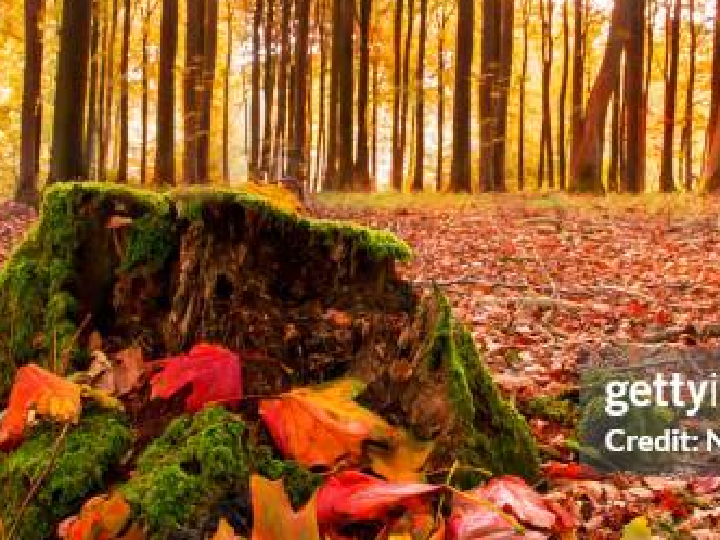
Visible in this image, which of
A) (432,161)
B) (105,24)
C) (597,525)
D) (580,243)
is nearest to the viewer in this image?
(597,525)

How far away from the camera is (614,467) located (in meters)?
2.77

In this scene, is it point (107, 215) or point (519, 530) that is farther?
point (107, 215)

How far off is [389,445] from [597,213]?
9.92 metres

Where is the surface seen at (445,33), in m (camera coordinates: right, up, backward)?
(3.17, 8.65, -31.54)

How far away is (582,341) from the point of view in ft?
14.1

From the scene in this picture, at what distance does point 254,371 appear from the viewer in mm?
2501

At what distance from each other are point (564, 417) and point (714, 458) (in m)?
0.57

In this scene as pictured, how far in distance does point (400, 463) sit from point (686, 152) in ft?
97.9

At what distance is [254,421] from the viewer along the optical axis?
2303 mm

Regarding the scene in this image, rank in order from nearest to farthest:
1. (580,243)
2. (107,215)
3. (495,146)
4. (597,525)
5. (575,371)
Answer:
(597,525), (107,215), (575,371), (580,243), (495,146)

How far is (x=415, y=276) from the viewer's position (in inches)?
264

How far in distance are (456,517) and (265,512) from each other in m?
0.46

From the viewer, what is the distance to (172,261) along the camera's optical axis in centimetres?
274

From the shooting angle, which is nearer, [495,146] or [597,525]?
[597,525]

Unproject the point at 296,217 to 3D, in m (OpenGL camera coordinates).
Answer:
(-0.19, 0.16, -2.64)

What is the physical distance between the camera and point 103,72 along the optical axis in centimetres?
2582

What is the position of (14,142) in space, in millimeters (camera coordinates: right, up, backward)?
(-14108, 5249, -37491)

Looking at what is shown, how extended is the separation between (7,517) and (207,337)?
69 centimetres

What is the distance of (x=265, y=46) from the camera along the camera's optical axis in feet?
84.1

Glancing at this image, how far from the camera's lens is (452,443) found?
2.34 meters

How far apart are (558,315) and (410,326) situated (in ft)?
8.92

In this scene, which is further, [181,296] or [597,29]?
[597,29]
